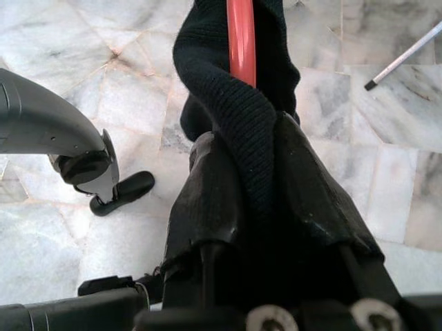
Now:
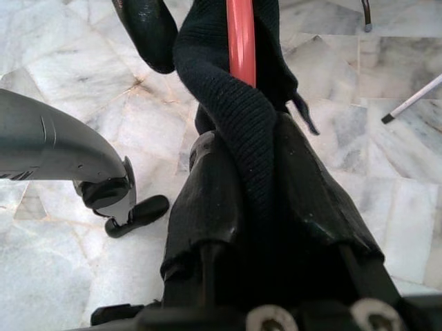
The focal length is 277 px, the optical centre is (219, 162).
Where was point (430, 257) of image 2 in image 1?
[410, 218]
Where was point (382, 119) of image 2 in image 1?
[365, 86]
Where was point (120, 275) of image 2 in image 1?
[109, 252]
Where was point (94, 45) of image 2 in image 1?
[65, 17]
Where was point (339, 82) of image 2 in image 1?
[322, 49]
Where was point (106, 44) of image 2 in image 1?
[78, 15]
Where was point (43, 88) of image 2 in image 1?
[12, 65]
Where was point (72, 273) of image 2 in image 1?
[60, 253]
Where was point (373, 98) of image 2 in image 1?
[356, 65]
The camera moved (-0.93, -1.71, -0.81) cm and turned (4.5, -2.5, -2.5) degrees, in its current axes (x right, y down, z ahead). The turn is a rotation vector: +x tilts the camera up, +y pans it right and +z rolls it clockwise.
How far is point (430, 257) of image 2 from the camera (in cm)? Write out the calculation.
In image 1: (410, 218)
Lens distortion: small
With the camera's turn undone = (410, 218) rotated by (-4.5, 2.5, 2.5) degrees = (429, 252)
Shift in y = 252 - 257 = -5 px, too small to triangulate
Estimated depth ≈ 77.2 cm
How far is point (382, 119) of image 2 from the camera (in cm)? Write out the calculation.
In image 1: (365, 86)
Lens distortion: small
With the camera's turn undone = (365, 86) rotated by (-4.5, 2.5, 2.5) degrees = (381, 114)
Shift in y = 114 - 119 = -5 px, too small to triangulate
Estimated depth ≈ 95.1 cm
